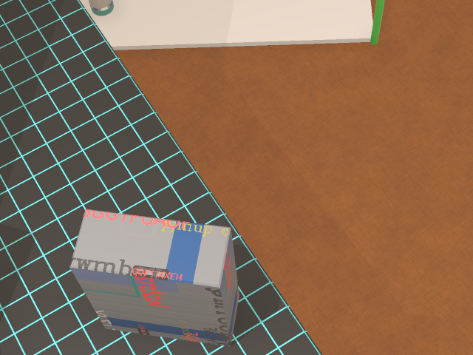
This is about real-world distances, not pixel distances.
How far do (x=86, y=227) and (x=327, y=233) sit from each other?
3.540 ft

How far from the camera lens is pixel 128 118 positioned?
0.525 meters

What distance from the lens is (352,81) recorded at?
5.213 feet

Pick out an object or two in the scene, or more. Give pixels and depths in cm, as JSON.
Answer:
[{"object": "box", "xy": [158, 276], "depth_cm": 37.5}]

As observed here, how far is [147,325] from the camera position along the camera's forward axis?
440 millimetres

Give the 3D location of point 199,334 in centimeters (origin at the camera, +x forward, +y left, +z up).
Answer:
(44.0, 1.9, -8.4)

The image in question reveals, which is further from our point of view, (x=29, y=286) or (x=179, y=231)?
(x=29, y=286)

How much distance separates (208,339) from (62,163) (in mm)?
149

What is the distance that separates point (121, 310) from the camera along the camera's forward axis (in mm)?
424

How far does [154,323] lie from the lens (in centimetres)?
43.5

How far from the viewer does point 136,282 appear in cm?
38.4

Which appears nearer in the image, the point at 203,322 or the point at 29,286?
the point at 203,322

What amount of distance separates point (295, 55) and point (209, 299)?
1278mm

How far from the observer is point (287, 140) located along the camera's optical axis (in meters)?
1.534

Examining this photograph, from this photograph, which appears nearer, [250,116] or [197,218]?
[197,218]

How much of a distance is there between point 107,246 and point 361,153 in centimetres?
116.8

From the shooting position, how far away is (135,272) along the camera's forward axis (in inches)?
14.81

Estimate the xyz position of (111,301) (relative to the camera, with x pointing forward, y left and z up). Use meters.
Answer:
(0.414, 0.062, -0.062)
